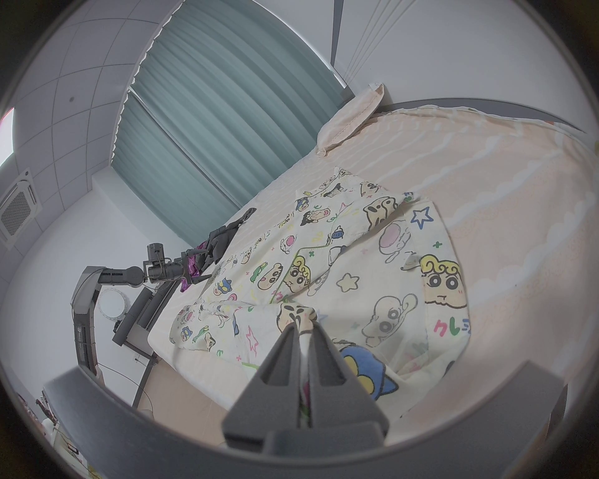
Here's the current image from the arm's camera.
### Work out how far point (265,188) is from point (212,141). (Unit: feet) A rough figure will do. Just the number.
3

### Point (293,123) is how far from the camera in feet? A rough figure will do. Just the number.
4

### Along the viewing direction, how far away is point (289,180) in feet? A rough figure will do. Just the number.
3

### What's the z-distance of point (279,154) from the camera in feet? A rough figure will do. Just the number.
5

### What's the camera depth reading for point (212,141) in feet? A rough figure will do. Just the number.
5

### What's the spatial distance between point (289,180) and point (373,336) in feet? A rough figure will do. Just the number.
3

